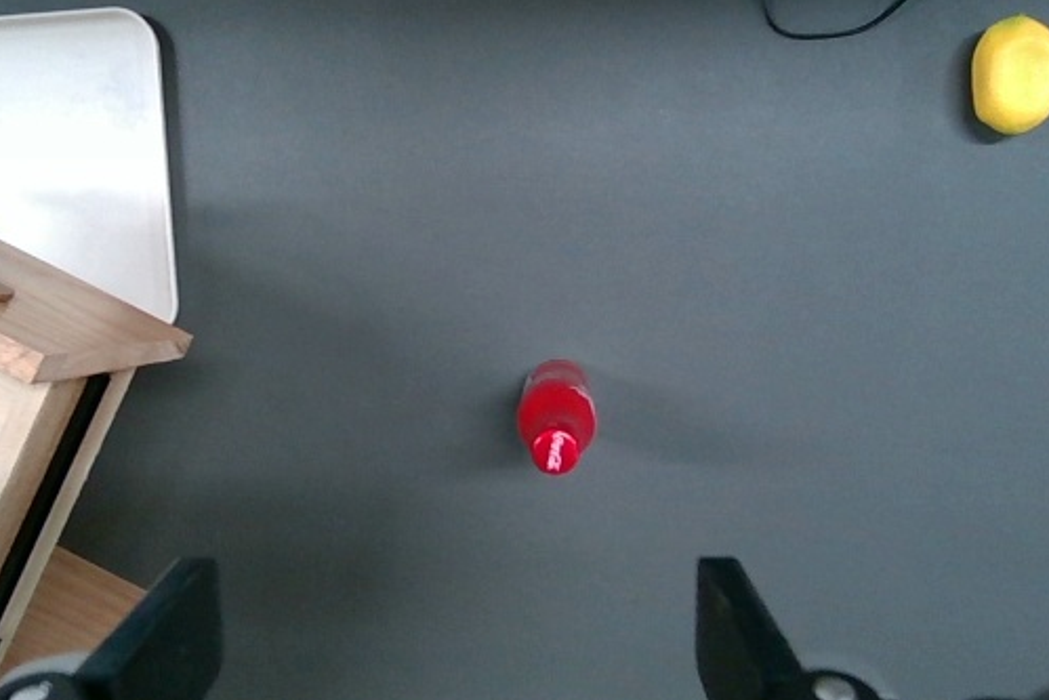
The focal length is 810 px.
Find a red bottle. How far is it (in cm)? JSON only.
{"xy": [558, 415], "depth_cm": 48.8}
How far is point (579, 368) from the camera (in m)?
0.623
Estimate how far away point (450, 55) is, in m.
0.629
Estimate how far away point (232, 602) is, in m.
0.670
